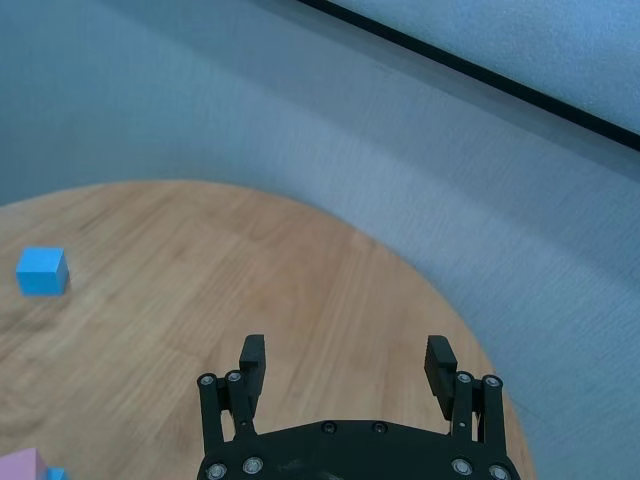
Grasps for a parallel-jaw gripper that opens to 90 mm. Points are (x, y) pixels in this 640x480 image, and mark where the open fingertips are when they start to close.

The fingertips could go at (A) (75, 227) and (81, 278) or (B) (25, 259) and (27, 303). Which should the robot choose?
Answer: B

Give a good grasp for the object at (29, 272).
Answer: [[10, 277], [79, 278]]

